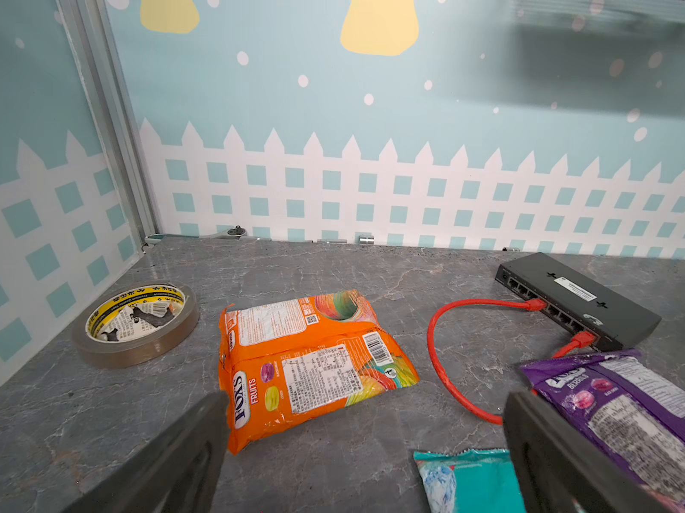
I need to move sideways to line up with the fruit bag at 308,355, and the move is two inches to the left.
